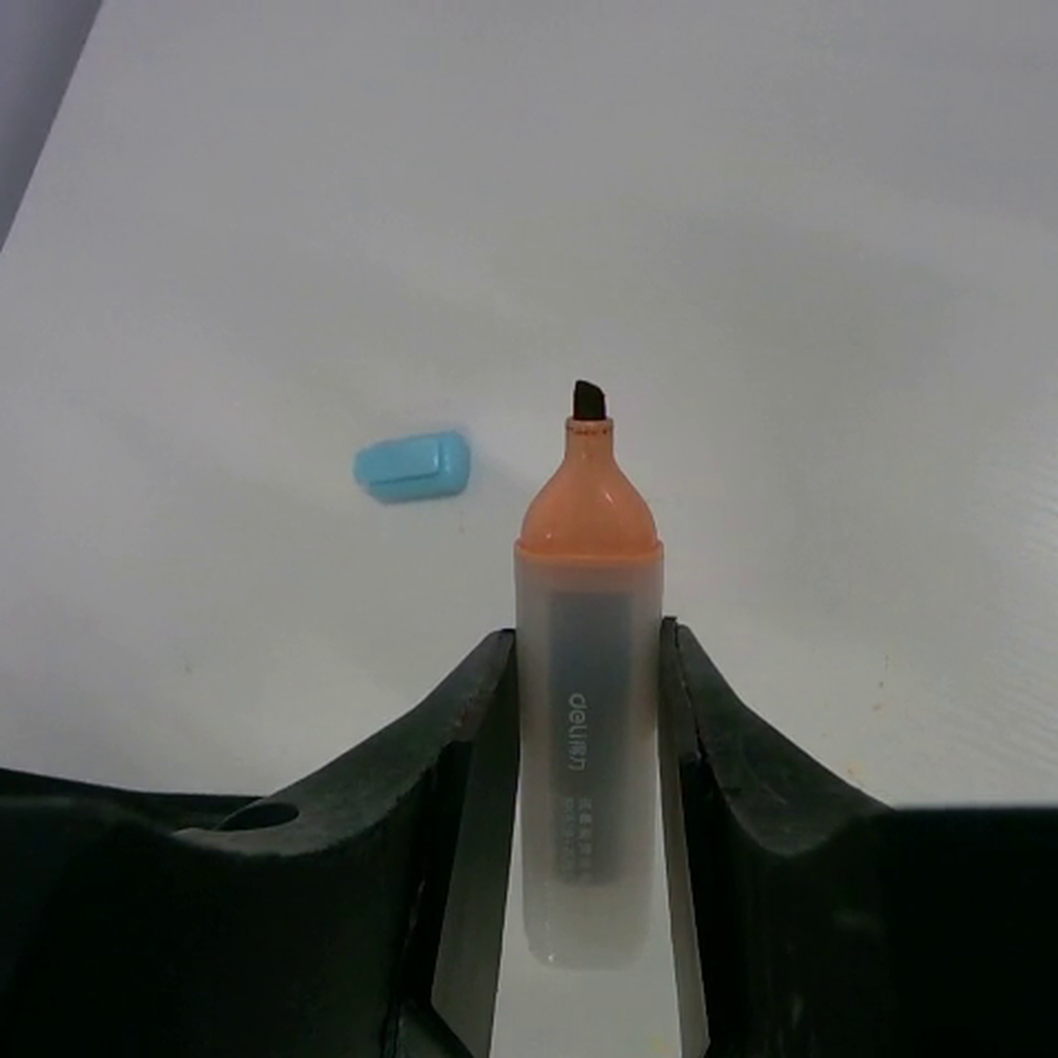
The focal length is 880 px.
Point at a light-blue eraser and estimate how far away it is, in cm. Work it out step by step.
Location: (419, 465)
Opposite edges: (408, 436), (416, 500)
Size in pixels = sqrt((416 - 408)**2 + (500 - 436)**2) = 64 px
Physical size ~ 2.5 cm
Distance = focal length * physical size / size in pixels = 880 * 2.5 / 64 = 34.4 cm
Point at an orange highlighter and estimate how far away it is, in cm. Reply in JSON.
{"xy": [589, 547], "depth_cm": 13.1}
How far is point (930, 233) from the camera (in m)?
0.29
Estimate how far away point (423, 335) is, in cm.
36.5
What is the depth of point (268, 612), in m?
0.37
